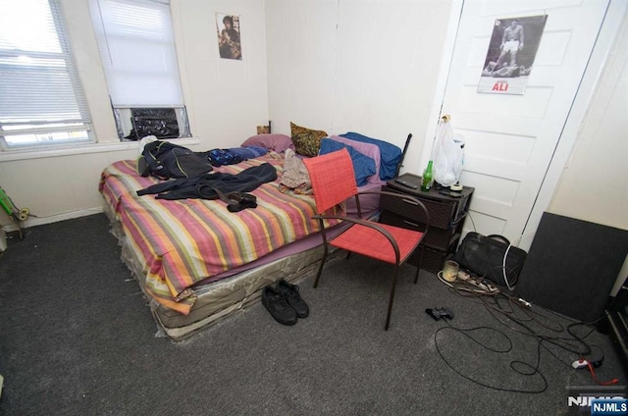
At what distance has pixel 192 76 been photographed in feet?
10.3

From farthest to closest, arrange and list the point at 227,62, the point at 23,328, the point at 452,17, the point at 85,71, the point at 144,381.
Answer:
the point at 227,62, the point at 85,71, the point at 452,17, the point at 23,328, the point at 144,381

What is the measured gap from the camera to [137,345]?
4.79ft

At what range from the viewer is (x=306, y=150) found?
3012 mm

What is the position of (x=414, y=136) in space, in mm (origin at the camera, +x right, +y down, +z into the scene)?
(922, -652, 2434)

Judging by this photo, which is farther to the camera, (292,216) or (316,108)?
(316,108)

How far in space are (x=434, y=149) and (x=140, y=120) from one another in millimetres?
3120

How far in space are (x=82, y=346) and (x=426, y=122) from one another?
2840 mm

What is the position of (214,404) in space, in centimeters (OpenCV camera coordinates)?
(-45, 89, 121)

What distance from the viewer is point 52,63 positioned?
245 centimetres

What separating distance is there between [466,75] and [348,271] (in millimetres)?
1800

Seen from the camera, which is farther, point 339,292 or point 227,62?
point 227,62

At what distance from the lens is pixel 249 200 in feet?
5.96

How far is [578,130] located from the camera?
1.72m

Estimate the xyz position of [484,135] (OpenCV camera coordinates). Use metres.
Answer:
(1.35, -0.57, 2.10)

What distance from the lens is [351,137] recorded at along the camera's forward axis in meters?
2.77

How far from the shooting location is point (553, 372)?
1.41 metres

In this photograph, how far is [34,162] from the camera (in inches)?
98.7

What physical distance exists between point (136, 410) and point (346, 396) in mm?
938

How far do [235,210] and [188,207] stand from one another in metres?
0.34

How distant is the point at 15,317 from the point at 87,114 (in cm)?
203

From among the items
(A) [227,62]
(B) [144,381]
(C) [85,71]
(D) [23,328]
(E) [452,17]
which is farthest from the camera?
(A) [227,62]

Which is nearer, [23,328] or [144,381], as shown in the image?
[144,381]
